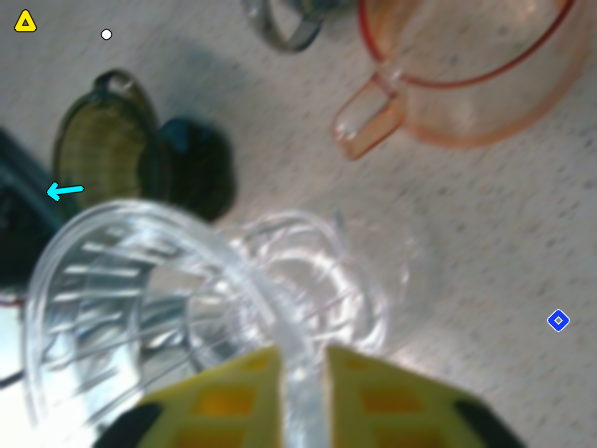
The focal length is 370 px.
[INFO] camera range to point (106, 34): 33.6 cm
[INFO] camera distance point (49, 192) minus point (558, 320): 19.6 cm
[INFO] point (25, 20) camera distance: 39.1 cm
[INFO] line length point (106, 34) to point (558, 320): 41.9 cm
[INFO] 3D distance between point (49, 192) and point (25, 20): 18.8 cm
